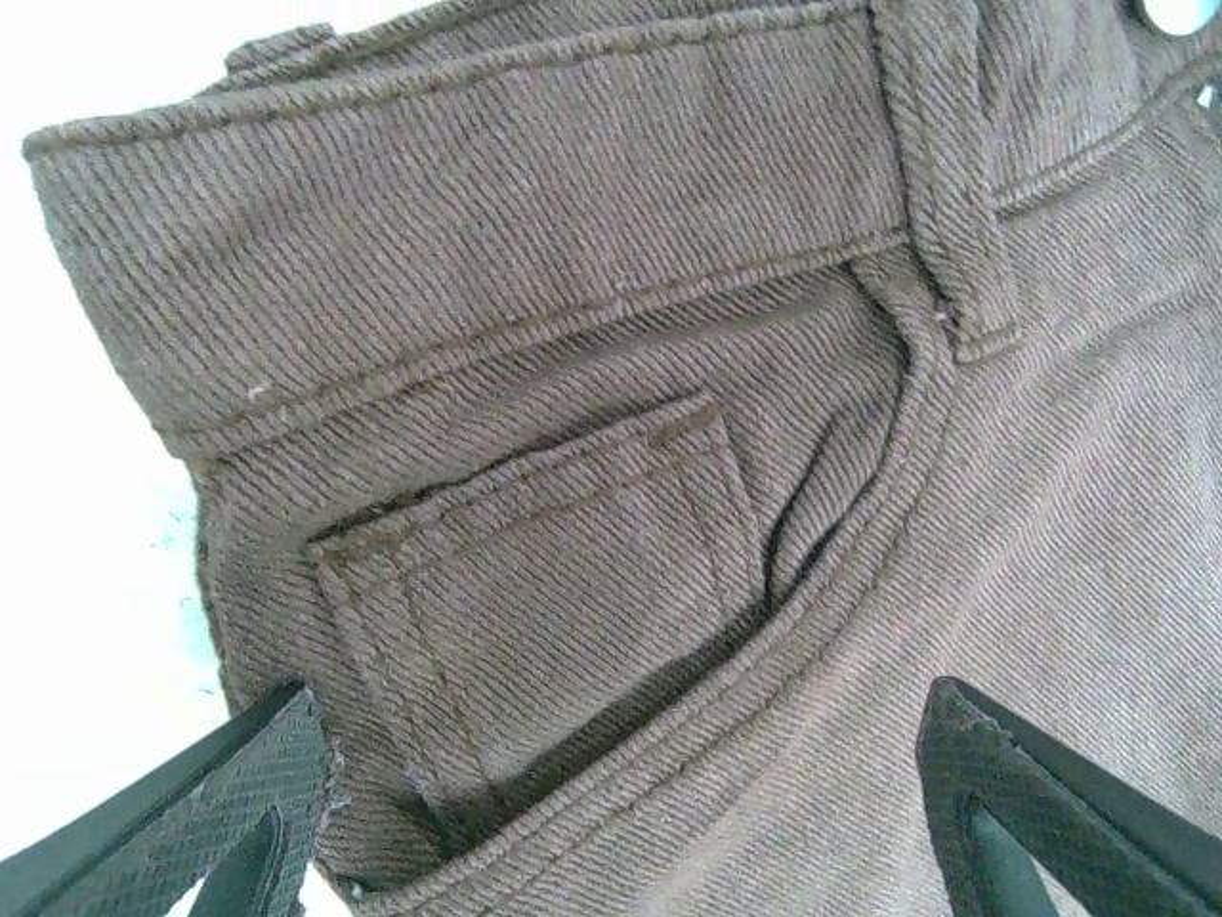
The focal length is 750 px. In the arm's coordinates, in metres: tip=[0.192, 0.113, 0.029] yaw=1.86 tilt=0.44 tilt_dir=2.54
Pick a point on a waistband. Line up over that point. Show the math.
Waistband: at (440, 190)
Going straight down, the gripper lands at: (595, 687)
Gap right in the image ≈ -0.018 m
Gap up in the image ≈ 0.066 m
Image right, in the arm's axes = (cos(yaw), sin(yaw)) = (cos(1.86), sin(1.86)) = (-0.285, 0.958)
Image up, in the arm's axes = (-sin(yaw), cos(yaw)) = (-0.958, -0.285)
Move = gap right × image right + gap up × image up = -0.018 × (-0.285, 0.958) + 0.066 × (-0.958, -0.285) = (-0.058, -0.036) m
New position = tip + move = (0.192, 0.113) + (-0.058, -0.036) = (0.134, 0.077) m
Length of the move = √((-0.058)² + (-0.036)²) = 0.068 m
Lined up already (within 0.02 m)? 0.068 ≥ 0.02, so no
